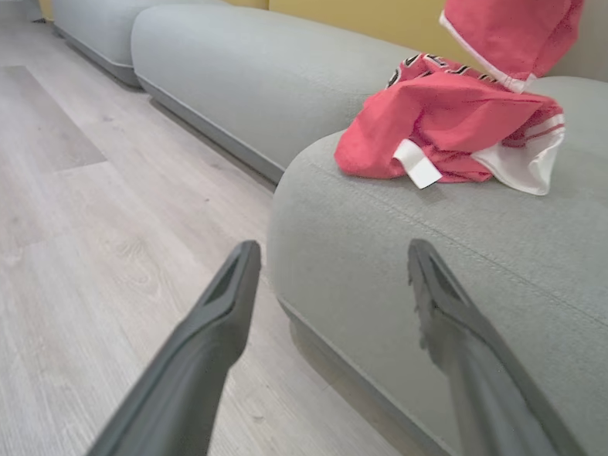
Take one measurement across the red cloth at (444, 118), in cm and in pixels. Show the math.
Actual span ≈ 21.5 cm
Opposite edges: (359, 114), (560, 125)
Span in the image = √((560 − 359)² + (125 − 114)²) = 201 px
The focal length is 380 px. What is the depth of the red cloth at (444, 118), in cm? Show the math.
Depth = focal length × actual span ÷ span in the image = 380 × 21.5 ÷ 201 = 40.6 cm
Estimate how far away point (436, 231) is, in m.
0.386
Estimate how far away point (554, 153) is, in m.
0.391
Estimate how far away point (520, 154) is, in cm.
41.8
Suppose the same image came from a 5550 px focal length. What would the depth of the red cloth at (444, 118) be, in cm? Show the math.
Depth = focal length × actual span ÷ span in the image = 5550 × 21.5 ÷ 201 = 593.7 cm
